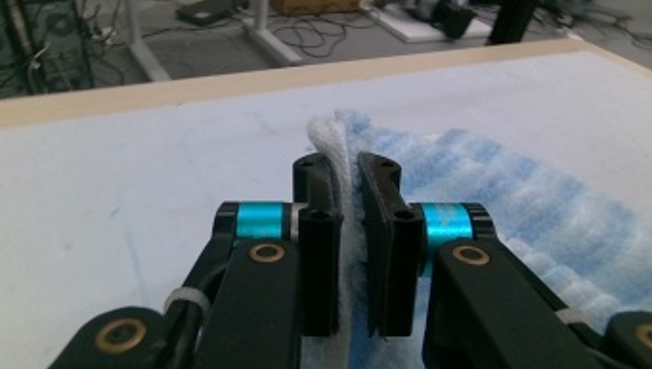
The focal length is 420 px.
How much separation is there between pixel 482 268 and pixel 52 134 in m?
0.329

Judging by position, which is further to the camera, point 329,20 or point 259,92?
point 329,20

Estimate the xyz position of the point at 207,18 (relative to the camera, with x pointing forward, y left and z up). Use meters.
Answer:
(2.051, 0.605, 0.849)

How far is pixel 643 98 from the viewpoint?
1.683 feet

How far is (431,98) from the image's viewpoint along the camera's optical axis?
43.2 cm

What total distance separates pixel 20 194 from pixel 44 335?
0.355 ft

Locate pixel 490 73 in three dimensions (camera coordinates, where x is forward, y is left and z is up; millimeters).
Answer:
(503, -196, 133)

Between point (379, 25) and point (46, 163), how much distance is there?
236.5cm

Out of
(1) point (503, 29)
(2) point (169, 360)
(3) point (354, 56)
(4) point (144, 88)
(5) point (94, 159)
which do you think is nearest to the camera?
(2) point (169, 360)

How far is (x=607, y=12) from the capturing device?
3178mm

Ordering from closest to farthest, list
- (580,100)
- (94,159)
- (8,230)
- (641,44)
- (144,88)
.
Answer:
(8,230) → (94,159) → (144,88) → (580,100) → (641,44)

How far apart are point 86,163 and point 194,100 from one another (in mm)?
113

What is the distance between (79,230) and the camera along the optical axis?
238mm

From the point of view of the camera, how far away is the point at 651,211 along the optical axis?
342 millimetres

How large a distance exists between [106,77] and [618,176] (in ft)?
5.420

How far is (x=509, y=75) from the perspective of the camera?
1.664 ft

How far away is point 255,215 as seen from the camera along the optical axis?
88mm

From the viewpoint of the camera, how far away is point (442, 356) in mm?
73

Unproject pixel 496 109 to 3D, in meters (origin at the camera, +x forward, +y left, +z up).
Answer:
(0.433, -0.174, 0.077)

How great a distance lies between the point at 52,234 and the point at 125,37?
1841mm

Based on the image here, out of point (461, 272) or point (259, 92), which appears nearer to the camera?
point (461, 272)

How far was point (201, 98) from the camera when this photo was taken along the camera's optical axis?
369 mm

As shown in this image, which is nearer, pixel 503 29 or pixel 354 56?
pixel 503 29
